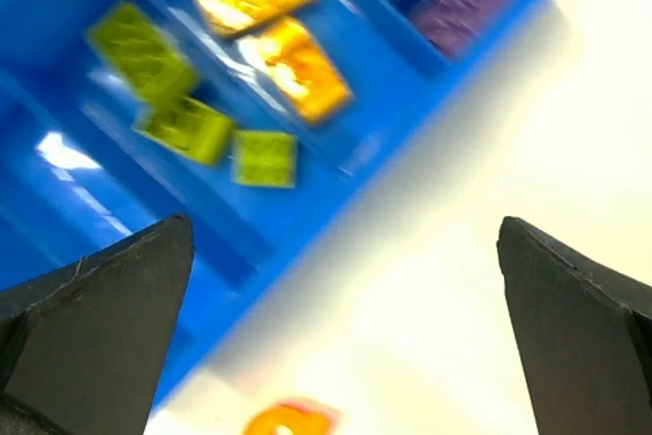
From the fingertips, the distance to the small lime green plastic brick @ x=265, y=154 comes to 176mm.
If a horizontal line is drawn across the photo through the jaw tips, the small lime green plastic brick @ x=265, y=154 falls above it.
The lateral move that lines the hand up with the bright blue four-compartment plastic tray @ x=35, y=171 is 200mm left.
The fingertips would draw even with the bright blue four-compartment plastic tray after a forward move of 123mm.
